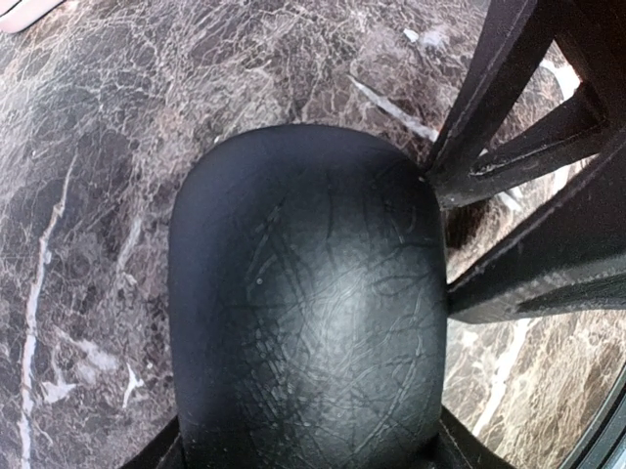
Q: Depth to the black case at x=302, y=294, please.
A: around 0.058 metres
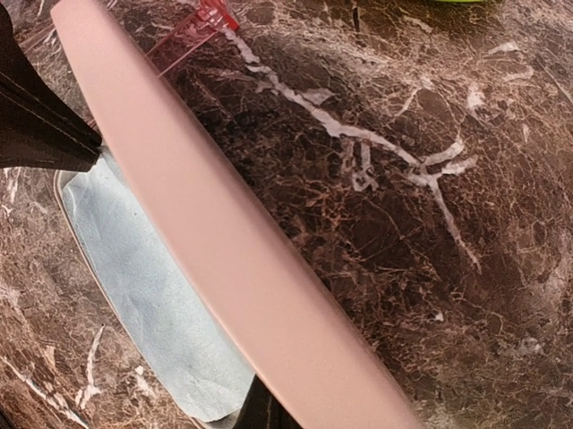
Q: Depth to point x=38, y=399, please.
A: around 0.150 metres
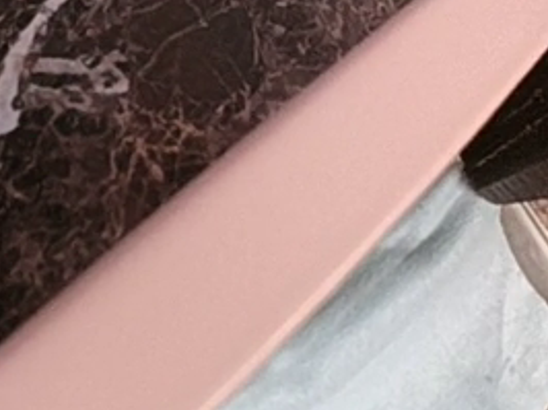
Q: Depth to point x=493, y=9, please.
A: around 0.086 metres
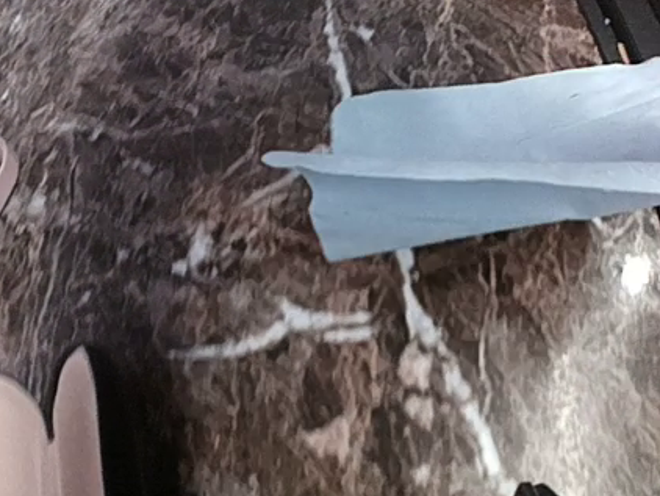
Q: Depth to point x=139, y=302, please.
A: around 0.182 metres
